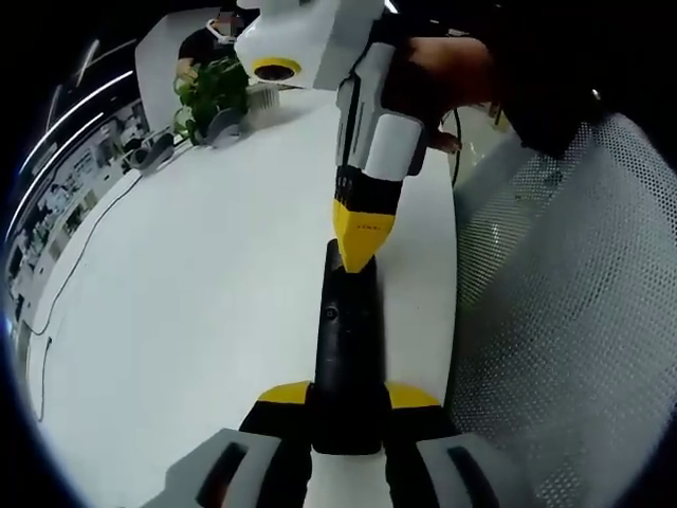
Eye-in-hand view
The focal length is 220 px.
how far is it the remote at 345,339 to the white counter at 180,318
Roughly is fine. 15 cm
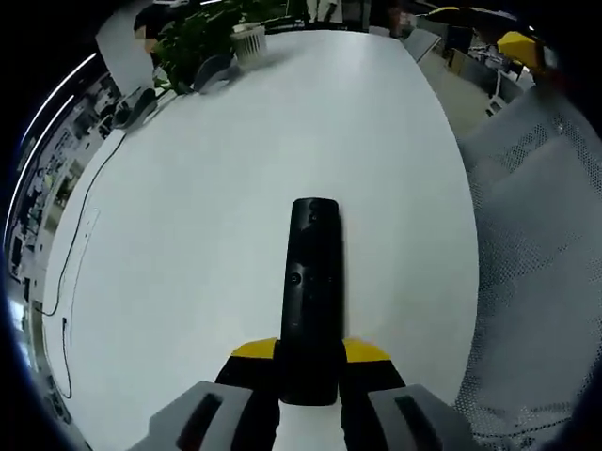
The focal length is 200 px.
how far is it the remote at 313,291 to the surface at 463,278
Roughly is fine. 14 cm
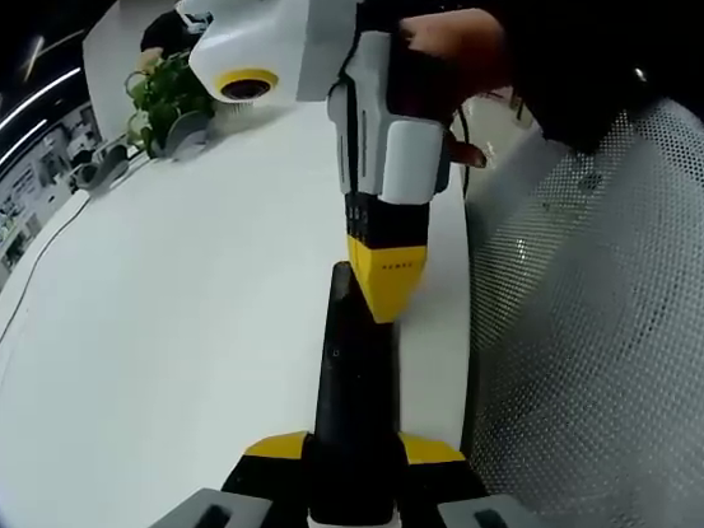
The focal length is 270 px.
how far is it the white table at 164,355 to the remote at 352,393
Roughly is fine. 14 cm
